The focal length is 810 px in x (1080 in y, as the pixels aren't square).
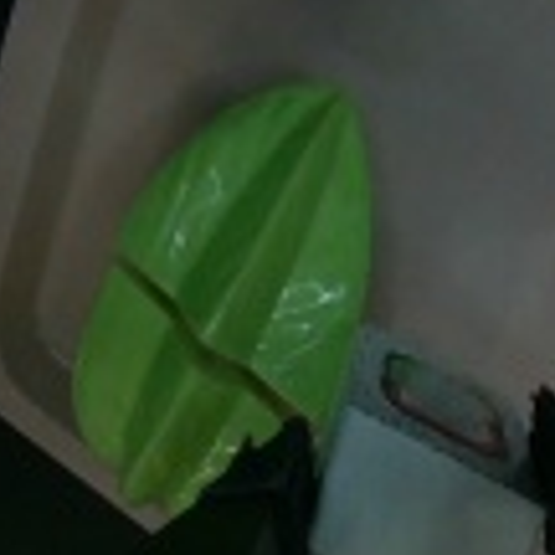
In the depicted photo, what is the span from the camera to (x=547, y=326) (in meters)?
0.20

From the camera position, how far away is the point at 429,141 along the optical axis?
0.20m

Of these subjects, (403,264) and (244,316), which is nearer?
(244,316)

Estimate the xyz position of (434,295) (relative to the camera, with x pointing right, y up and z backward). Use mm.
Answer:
(41, -4, -208)

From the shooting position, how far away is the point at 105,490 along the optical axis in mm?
220

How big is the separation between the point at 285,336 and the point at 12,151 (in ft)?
0.27

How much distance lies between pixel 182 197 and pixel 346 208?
36mm

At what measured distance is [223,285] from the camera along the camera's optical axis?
17.9 centimetres

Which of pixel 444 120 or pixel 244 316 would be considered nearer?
pixel 244 316

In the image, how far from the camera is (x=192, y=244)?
7.16 inches

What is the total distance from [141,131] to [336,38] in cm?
5.3

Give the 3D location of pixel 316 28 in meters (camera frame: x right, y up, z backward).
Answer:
(0.010, 0.046, -0.204)

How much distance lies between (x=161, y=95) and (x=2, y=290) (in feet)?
0.18

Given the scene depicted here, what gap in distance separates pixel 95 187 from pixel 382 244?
0.07 meters

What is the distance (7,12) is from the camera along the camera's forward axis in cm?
21.7

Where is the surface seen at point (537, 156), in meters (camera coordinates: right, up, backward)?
(0.066, 0.023, -0.200)

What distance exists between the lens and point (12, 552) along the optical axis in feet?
0.77

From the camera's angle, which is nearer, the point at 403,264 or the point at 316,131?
the point at 316,131

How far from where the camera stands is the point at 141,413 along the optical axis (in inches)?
7.06

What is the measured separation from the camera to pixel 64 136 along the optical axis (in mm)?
213

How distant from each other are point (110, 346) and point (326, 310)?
0.05 meters
